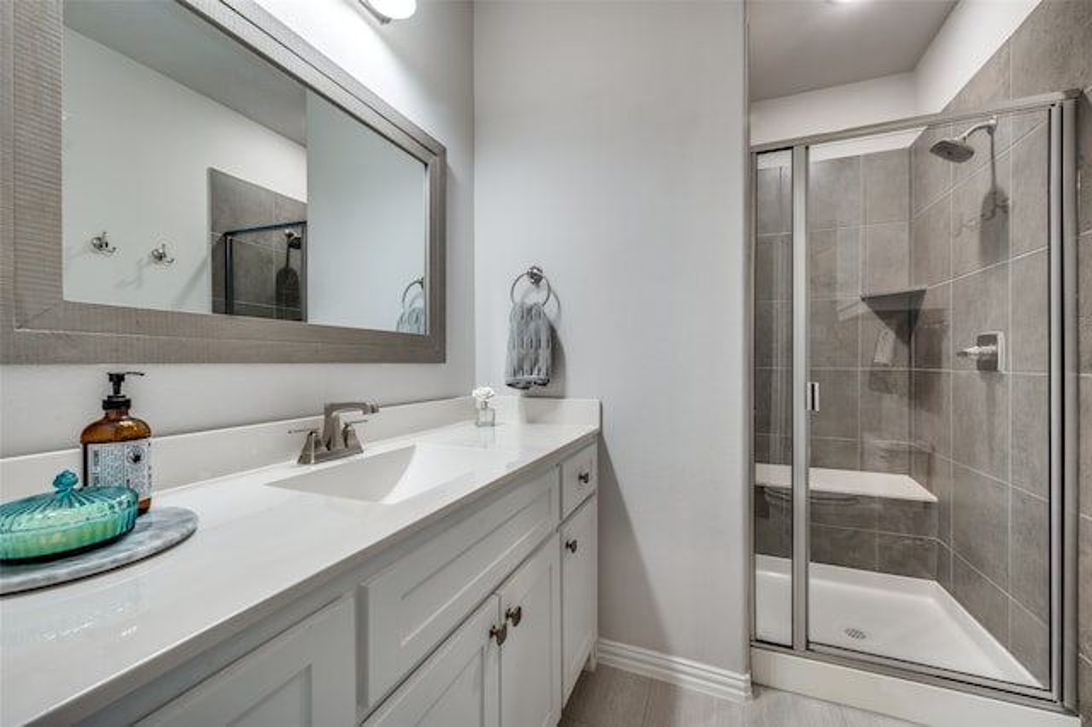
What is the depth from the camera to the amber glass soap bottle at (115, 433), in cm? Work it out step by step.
Edge pixels: (135, 371), (139, 512)
Real size across the view ≈ 21.6 cm
Size in pixels = √((139 - 135)² + (512 - 371)²) = 141 px
Focal length ≈ 440 px
Depth = focal length · real size / size in pixels = 440 · 21.6 / 141 = 67.4 cm
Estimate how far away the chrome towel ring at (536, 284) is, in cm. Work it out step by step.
Edge pixels: (508, 293), (554, 294)
Real size across the view ≈ 17.3 cm
Size in pixels = √((554 - 508)² + (294 - 293)²) = 46 px
Depth = focal length · real size / size in pixels = 440 · 17.3 / 46 = 165.5 cm
